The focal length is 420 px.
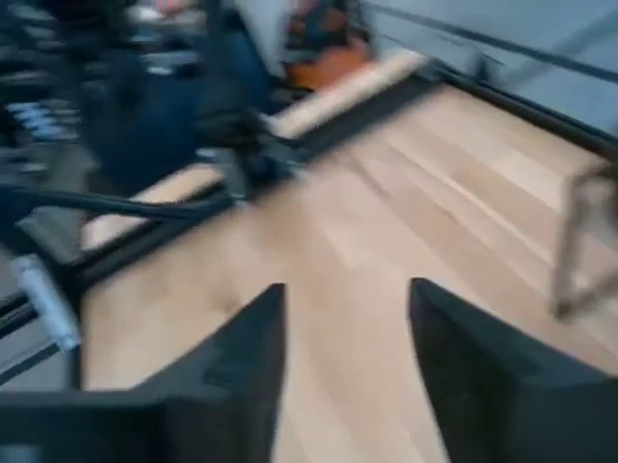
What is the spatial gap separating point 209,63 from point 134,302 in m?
0.375

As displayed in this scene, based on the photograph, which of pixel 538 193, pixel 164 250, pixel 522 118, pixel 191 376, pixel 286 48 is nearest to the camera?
pixel 191 376

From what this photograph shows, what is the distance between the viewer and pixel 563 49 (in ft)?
7.122

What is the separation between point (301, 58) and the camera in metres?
2.050

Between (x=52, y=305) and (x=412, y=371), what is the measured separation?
0.517 m

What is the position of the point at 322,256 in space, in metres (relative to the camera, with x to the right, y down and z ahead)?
(0.018, 0.033, 0.561)

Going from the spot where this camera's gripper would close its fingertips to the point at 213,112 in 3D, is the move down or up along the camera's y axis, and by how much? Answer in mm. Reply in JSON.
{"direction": "up", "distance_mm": 192}

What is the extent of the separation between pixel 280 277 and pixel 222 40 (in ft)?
1.187

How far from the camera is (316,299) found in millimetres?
518

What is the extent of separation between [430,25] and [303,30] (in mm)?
1273

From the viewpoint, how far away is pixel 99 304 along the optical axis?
0.654m

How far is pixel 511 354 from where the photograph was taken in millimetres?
69

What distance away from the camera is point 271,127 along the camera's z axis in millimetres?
679

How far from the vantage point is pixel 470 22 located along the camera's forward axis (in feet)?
8.782

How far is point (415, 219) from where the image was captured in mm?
550

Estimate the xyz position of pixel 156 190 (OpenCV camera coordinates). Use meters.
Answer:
(-0.298, -0.079, 0.815)

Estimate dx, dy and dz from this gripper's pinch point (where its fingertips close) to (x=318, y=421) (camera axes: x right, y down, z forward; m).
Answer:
(0.000, 0.169, 0.305)

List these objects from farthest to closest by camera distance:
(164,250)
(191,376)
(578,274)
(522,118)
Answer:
(164,250), (522,118), (578,274), (191,376)

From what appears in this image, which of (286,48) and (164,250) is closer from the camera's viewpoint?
(164,250)

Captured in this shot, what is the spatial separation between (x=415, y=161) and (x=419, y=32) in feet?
8.499

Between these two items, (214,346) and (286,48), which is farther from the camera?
(286,48)

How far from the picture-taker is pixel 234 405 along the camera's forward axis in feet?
0.204

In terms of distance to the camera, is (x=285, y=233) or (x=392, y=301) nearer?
(x=392, y=301)

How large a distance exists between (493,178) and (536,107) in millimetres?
145

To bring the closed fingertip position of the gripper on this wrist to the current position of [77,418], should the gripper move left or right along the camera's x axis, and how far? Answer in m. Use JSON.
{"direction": "left", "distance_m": 0.029}

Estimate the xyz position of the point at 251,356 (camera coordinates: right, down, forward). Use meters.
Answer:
(-0.010, 0.021, 0.071)

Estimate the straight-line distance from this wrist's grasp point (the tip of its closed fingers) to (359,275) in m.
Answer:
0.414
